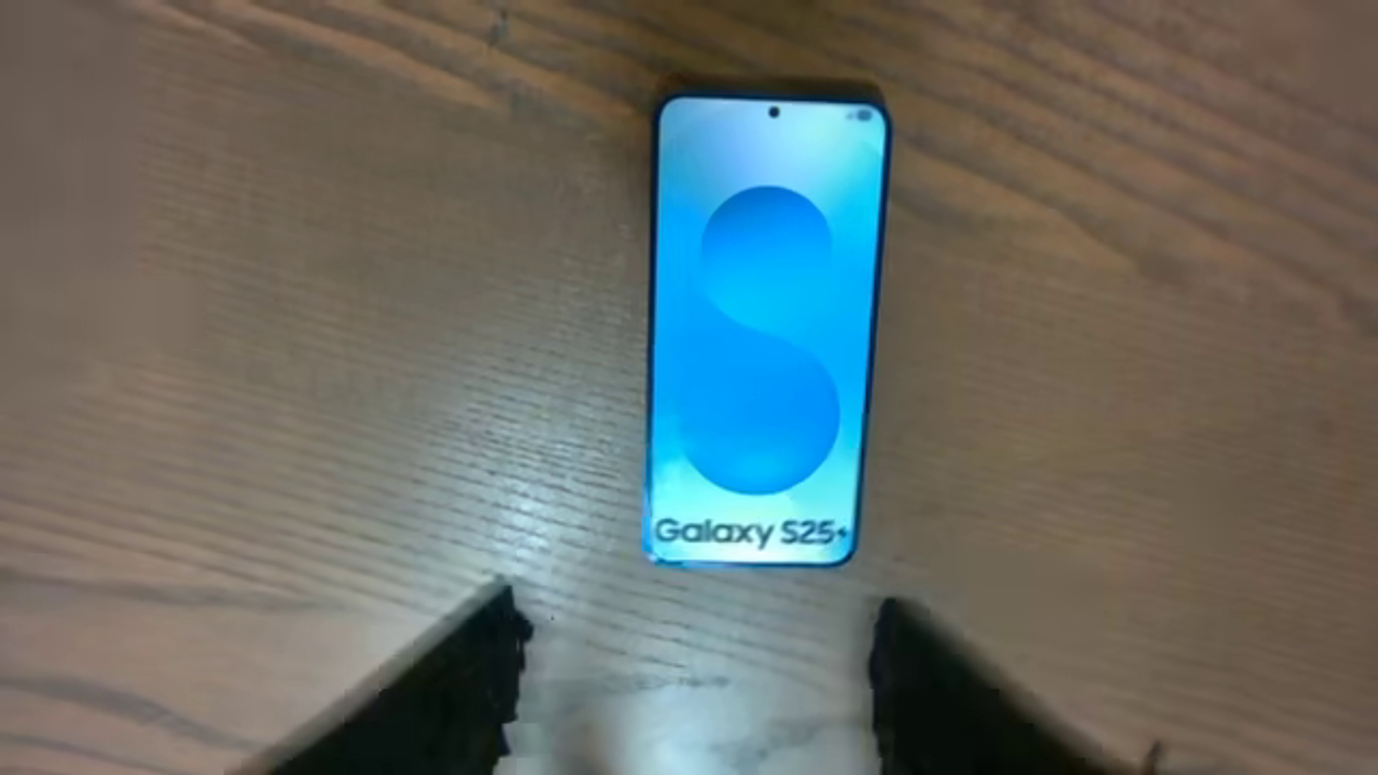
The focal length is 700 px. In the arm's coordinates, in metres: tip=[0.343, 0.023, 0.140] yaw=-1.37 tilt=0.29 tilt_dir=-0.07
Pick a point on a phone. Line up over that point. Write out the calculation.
Phone: at (767, 323)
Spot straight below the gripper: (658, 413)
Gap right in the picture ~ 0.036 m
Gap up in the picture ~ 0.030 m
Picture right, in the arm's axes = (cos(yaw), sin(yaw)) = (cos(-1.37), sin(-1.37)) = (0.199, -0.980)
Picture up, in the arm's axes = (-sin(yaw), cos(yaw)) = (0.980, 0.199)
Move = gap right * picture right + gap up * picture up = 0.036 * (0.199, -0.980) + 0.030 * (0.980, 0.199) = (0.037, -0.029) m
Target = tip + move = (0.343, 0.023) + (0.037, -0.029) = (0.380, -0.006) m
Length of the move = sqrt(0.037**2 + (-0.029)**2) = 0.047 m
Lined up before moving (within 0.02 m)? 0.047 >= 0.02, so no
